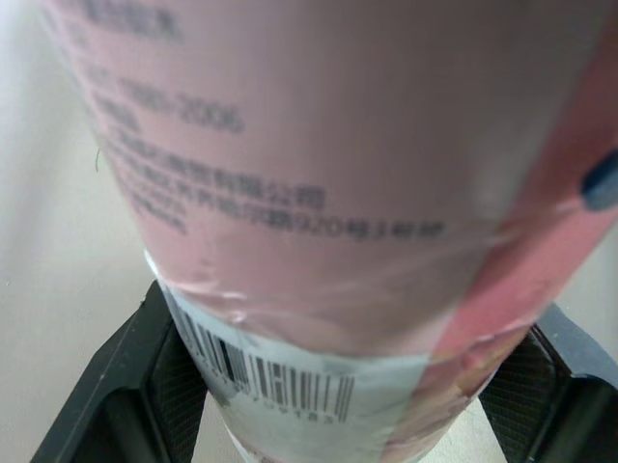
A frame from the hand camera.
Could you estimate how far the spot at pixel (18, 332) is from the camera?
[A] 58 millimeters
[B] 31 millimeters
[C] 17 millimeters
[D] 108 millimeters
D
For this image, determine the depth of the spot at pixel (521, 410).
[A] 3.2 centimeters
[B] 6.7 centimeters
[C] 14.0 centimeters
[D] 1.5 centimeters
B
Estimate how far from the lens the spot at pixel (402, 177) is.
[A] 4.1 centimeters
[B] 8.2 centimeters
A
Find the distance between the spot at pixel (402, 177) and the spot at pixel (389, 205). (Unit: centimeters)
0.4 centimeters
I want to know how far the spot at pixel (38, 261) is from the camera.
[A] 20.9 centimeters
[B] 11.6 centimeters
B
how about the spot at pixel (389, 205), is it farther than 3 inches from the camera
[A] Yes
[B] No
B
